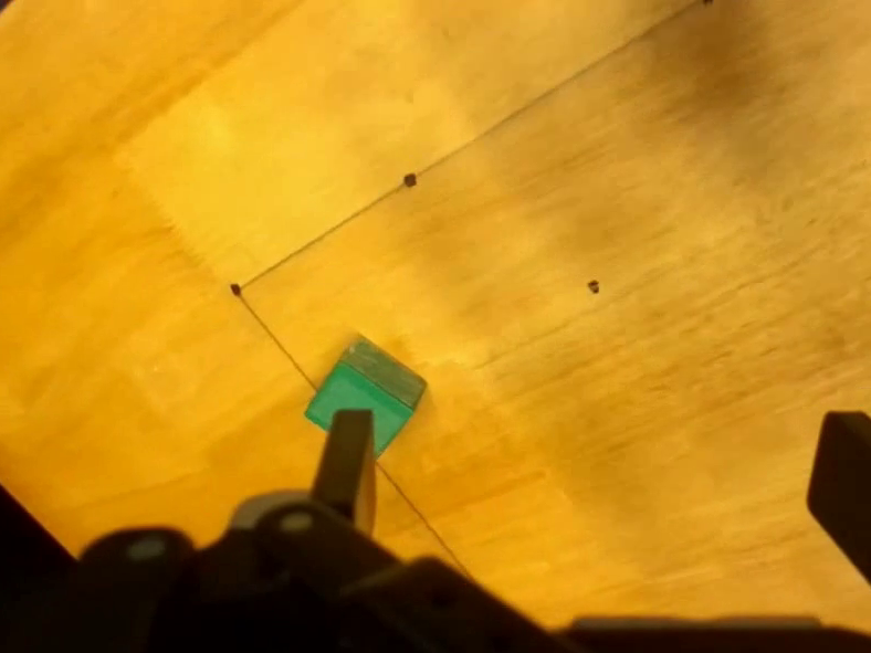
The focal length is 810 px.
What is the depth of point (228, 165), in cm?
35.3
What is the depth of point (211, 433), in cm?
42.6
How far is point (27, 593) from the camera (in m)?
0.483
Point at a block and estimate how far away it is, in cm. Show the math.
Pixel: (366, 387)
Opposite edges: (328, 372), (405, 426)
Size in pixels = sqrt((405 - 328)^2 + (426 - 372)^2) = 94 px
Real size ≈ 4.2 cm
Depth = focal length * real size / size in pixels = 810 * 4.2 / 94 = 36.2 cm
